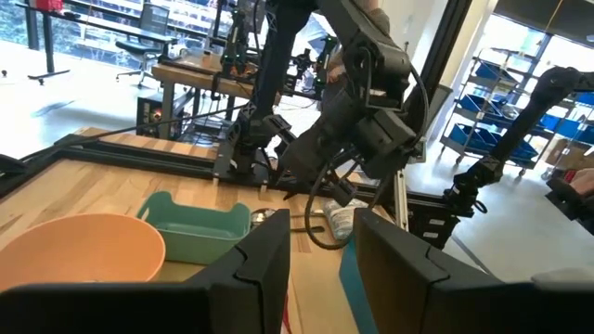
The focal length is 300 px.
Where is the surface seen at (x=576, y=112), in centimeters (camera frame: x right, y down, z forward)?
(384.2, -79.3, 411.1)

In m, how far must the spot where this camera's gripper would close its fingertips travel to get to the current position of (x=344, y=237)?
0.474

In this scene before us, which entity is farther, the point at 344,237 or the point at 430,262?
the point at 344,237

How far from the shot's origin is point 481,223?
287.9 cm

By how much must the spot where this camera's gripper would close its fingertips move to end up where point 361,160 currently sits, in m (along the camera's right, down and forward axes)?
(0.072, -0.031, 0.287)

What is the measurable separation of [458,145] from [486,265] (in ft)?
6.980

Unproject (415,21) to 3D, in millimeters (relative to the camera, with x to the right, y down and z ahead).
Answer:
(1506, -1917, 3856)

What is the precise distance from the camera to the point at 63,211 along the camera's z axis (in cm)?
46.6

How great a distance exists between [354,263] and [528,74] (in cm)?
504.3

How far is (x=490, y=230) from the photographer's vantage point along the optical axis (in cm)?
278.0

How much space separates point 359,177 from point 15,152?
238.4 centimetres

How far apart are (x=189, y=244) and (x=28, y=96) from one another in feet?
12.039

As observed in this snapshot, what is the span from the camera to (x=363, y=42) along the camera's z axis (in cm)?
37.1

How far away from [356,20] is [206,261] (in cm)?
38.8

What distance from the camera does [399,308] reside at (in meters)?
0.072

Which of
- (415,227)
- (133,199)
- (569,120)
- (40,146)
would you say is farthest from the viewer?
(569,120)

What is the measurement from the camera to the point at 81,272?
1.157ft

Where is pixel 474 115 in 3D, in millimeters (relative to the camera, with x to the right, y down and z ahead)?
(2245, -697, 3809)

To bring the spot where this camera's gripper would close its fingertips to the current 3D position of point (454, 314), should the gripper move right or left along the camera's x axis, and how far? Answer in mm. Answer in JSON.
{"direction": "right", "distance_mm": 17}

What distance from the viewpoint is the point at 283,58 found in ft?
1.868

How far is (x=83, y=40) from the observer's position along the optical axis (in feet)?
11.766

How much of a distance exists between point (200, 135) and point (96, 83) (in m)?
2.334

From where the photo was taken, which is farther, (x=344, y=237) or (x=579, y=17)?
(x=579, y=17)

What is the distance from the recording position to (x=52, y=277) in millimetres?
329

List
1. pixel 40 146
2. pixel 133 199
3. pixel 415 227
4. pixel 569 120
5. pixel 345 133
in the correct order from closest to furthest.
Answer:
pixel 345 133, pixel 133 199, pixel 415 227, pixel 40 146, pixel 569 120

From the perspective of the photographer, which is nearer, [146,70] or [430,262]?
[430,262]

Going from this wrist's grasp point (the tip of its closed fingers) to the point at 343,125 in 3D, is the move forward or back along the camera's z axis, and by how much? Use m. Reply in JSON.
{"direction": "forward", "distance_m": 0.294}
